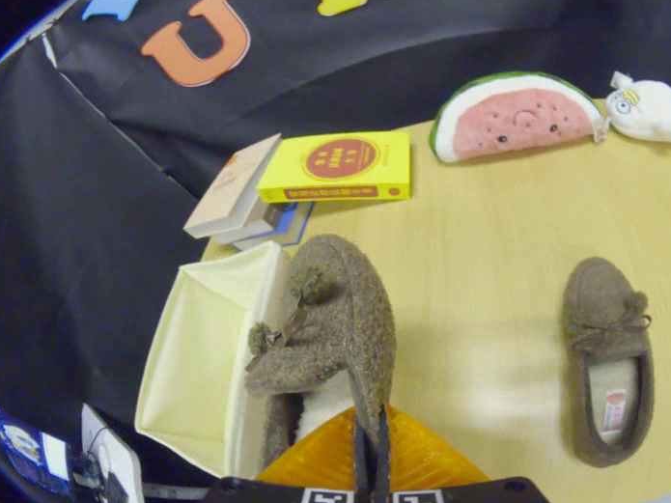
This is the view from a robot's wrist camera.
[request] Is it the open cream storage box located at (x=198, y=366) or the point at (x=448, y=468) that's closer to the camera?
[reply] the point at (x=448, y=468)
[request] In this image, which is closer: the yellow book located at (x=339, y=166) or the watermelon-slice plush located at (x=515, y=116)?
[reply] the watermelon-slice plush
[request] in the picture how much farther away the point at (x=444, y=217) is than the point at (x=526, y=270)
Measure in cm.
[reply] about 11.5 centimetres
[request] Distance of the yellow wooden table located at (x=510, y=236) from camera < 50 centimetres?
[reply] yes
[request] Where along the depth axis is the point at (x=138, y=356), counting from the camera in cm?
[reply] about 86.6 centimetres
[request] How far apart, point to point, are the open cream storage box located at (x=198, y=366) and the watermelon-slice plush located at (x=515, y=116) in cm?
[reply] about 63.7 centimetres
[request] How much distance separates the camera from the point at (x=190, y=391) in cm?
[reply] about 36.2 centimetres
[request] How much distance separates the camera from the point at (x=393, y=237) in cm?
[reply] about 45.7 centimetres
